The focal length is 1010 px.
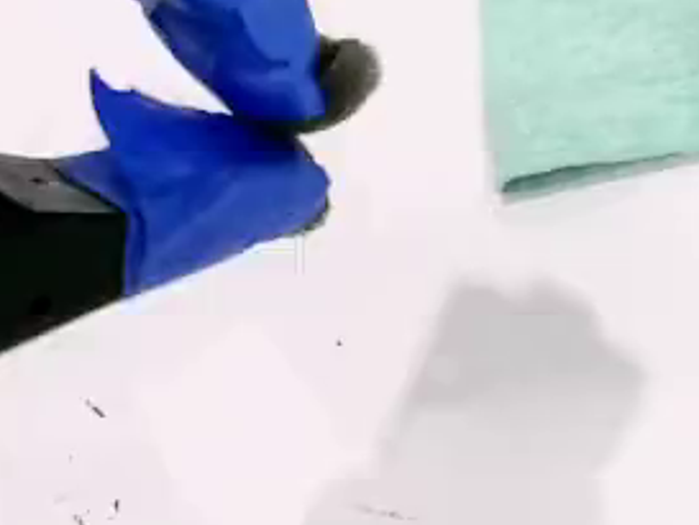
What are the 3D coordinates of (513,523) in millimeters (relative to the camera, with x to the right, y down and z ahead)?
(28, 44, 170)

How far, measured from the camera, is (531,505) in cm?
16.9

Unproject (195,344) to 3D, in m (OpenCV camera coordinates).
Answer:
(-0.031, 0.016, 0.203)

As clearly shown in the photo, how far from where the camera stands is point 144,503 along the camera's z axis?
0.700 ft

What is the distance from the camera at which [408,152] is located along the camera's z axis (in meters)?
0.174

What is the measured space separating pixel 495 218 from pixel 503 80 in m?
0.023

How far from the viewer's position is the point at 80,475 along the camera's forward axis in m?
0.222

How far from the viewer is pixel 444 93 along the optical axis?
0.171 metres

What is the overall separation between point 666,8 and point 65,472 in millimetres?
158

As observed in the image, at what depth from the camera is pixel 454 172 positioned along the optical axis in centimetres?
17.1

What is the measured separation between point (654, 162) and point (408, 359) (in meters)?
0.054

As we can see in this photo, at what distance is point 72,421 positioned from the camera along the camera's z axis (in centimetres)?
22.2

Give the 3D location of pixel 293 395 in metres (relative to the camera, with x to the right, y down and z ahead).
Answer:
(-0.011, 0.025, 0.191)

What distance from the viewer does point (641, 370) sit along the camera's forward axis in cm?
15.8

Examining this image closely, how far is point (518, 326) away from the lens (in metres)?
0.168

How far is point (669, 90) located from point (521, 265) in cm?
3.6

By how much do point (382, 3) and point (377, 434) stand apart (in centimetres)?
7.6

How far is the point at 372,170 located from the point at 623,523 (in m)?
0.072
